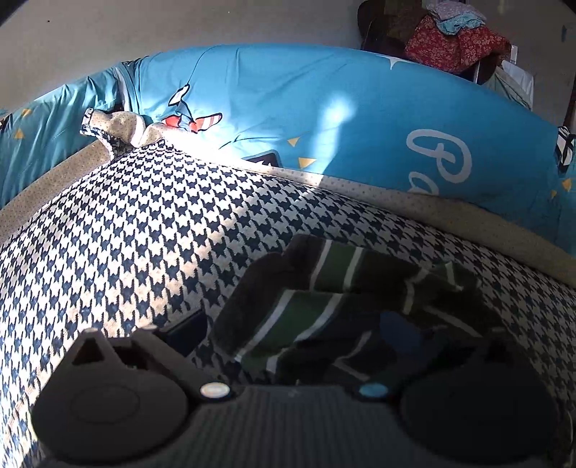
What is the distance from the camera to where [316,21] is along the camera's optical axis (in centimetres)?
80.7

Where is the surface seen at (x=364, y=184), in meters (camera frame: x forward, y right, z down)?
(0.302, 0.083, -0.075)

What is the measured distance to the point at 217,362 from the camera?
0.176 metres

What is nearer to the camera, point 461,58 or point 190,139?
point 190,139

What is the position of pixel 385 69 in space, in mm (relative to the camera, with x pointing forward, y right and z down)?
(261, 112, -219)

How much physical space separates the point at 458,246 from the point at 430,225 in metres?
0.043

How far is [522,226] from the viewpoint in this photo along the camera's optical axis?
246 millimetres

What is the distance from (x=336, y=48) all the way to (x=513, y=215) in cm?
31.4

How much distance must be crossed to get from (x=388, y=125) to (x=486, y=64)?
1.030 m

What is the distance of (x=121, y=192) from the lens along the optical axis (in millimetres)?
304

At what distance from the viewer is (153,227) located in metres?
0.265

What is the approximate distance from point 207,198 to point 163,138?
0.793ft

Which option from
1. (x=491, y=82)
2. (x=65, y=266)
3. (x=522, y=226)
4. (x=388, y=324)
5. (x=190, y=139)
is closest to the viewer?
(x=388, y=324)

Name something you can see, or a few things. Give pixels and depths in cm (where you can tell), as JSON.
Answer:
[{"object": "garment", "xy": [324, 306]}, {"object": "beige dotted sheet", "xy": [450, 216], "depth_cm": 27.5}, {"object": "blue quilt", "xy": [306, 104], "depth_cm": 30.6}]

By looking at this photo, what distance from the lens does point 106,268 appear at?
22.4 cm

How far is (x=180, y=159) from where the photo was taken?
14.72 inches

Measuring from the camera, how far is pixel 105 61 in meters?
0.377

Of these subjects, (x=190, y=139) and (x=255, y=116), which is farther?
(x=190, y=139)
